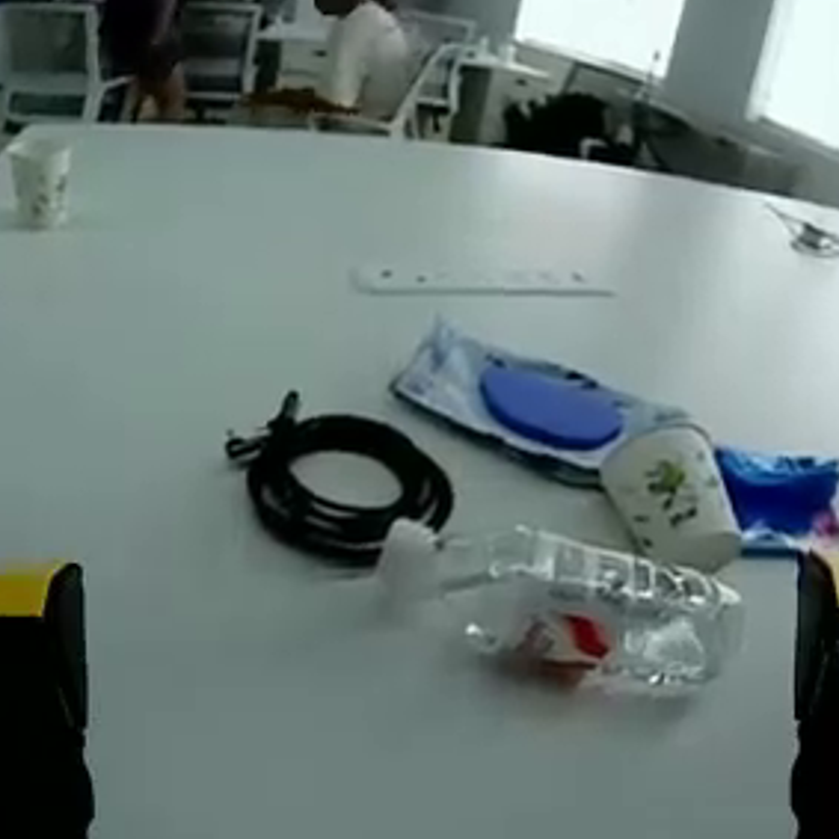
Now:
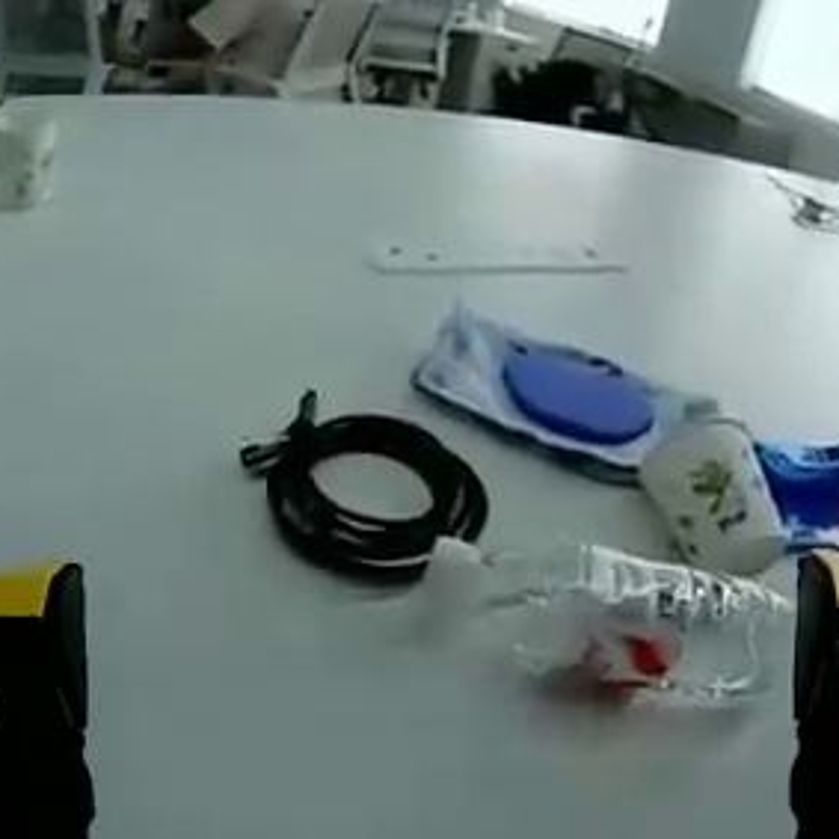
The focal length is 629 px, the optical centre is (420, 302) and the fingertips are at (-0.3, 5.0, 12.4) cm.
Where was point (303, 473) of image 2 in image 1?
[282, 465]
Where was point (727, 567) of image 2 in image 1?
[680, 560]
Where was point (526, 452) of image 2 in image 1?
[497, 455]
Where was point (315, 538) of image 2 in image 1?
[291, 522]
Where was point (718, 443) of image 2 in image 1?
[671, 445]
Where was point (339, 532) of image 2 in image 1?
[313, 518]
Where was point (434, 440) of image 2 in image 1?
[406, 440]
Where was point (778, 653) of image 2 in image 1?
[723, 643]
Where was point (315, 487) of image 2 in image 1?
[293, 478]
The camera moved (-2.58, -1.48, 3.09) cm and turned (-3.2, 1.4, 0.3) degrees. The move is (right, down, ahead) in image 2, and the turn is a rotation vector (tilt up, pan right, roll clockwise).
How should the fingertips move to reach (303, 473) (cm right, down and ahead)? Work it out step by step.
Same point in image 1: (282, 465)
Lens distortion: small
Without the rotation = (282, 465) rotated by (3.2, -1.4, -0.3) degrees = (268, 430)
Parallax in y = 430 − 473 = -43 px
Pixels from centre = 430 − 302 = 128 px
Depth = (focal length × move down − pixels from centre × move ahead) / parallax = (629 × (-1.48) − 128 × 3.09) / (-43) = (-930.92 − 395.52) / (-43) = -1326.44 / (-43) = 30.8 cm
Right of the camera ≈ -6.0 cm
Down from the camera ≈ 8.7 cm
From the fingertips = (right, down, depth) − fingertips = (-6.0, 8.7, 30.8) − (-0.3, 5.0, 12.4) = (-5.7, 3.7, 18.4) cm
Between the fingers? no
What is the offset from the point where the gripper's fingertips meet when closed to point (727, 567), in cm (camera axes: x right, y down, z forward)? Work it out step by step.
Same point in image 1: (680, 560)
Lens distortion: too large to triangulate
Depth ≈ 27.9 cm
Right of the camera ≈ 16.0 cm
Down from the camera ≈ 13.9 cm
From the fingertips = (right, down, depth) − fingertips = (16.0, 13.9, 27.9) − (-0.3, 5.0, 12.4) = (16.3, 8.9, 15.5) cm
Between the fingers? no
